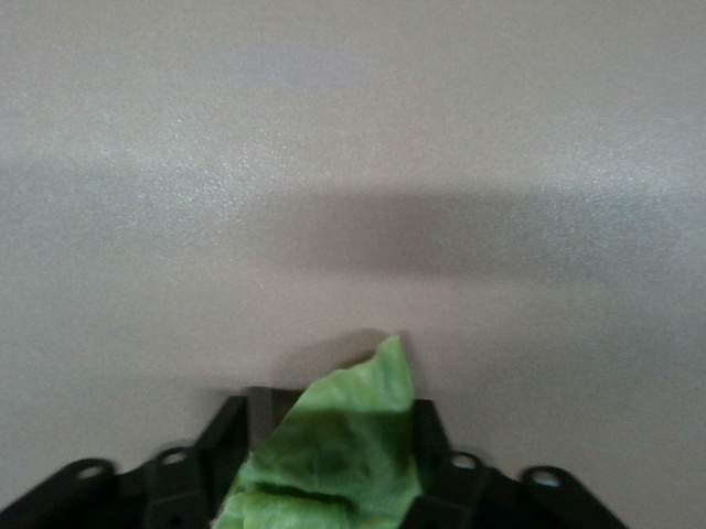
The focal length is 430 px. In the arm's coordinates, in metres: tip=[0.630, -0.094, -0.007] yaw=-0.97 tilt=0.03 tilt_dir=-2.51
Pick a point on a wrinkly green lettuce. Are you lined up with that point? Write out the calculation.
Wrinkly green lettuce: at (337, 467)
Going straight down, the gripper lands at: (329, 430)
Offset right in the image: about 0.004 m
Offset up in the image: about -0.004 m
Image right, in the arm's axes = (cos(yaw), sin(yaw)) = (cos(-0.97), sin(-0.97)) = (0.565, -0.825)
Image up, in the arm's axes = (-sin(yaw), cos(yaw)) = (0.825, 0.565)
Move = offset right * image right + offset up * image up = 0.004 * (0.565, -0.825) + (-0.004) * (0.825, 0.565) = (-0.001, -0.006) m
New position = tip + move = (0.630, -0.094) + (-0.001, -0.006) = (0.629, -0.100) m
Distance to move = sqrt((-0.001)^2 + (-0.006)^2) = 0.006 m
Lined up (within 0.02 m)? 0.006 < 0.02, so yes
